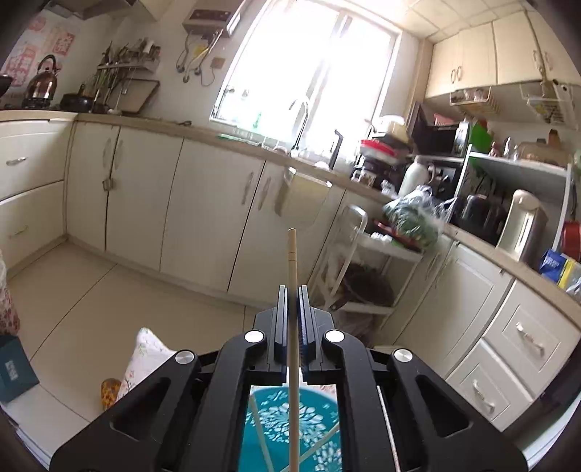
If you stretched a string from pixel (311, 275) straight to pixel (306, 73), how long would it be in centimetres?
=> Somewhere around 136.4 cm.
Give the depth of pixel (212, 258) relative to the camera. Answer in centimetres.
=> 101.9 cm or so.
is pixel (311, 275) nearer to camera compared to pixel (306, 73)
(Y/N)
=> Y
